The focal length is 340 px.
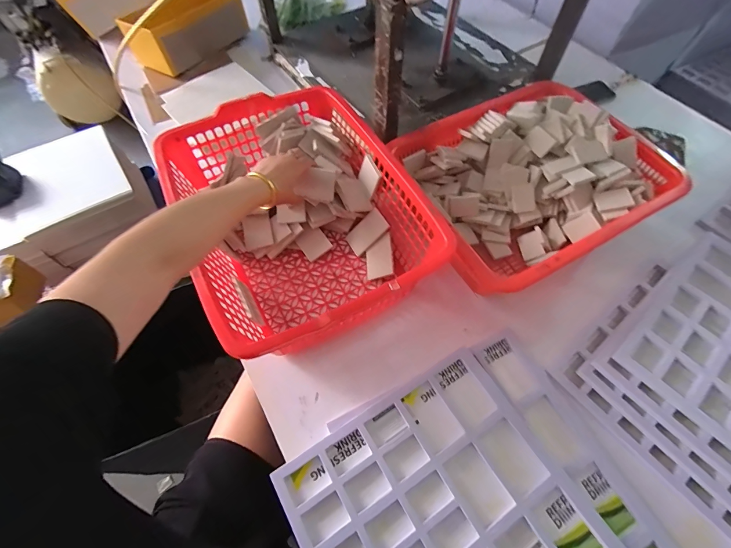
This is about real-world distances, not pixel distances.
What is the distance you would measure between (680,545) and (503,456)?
24.2 cm

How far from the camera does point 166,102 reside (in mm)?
867

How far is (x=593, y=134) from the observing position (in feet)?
2.04

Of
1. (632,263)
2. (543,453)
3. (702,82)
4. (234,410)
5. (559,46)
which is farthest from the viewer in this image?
(702,82)

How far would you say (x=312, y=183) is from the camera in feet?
1.97

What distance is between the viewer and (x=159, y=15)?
2.715ft

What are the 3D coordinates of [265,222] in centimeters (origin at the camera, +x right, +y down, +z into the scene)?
(-19.5, -10.0, 66.4)

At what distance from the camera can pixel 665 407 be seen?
50.6cm

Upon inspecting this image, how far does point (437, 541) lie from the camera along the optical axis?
1.435ft

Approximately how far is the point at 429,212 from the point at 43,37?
212.5 cm

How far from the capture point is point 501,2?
3.726ft

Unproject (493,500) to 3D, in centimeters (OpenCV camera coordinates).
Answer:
(17.4, 30.7, 46.2)

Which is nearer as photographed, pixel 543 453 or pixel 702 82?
pixel 543 453

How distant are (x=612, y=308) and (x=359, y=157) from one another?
0.55 m

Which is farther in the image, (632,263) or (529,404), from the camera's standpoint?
(632,263)

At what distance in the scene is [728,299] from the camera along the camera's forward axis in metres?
0.58

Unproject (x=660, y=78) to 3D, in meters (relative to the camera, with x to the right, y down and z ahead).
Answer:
(1.088, -0.720, 1.254)

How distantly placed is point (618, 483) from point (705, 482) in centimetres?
11.4

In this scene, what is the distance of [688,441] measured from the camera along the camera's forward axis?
48.8 cm

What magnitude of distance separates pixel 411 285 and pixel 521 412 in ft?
0.87

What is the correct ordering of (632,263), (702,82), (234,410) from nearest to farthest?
1. (234,410)
2. (632,263)
3. (702,82)

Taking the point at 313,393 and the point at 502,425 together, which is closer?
the point at 502,425

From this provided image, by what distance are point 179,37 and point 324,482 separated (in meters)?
1.11
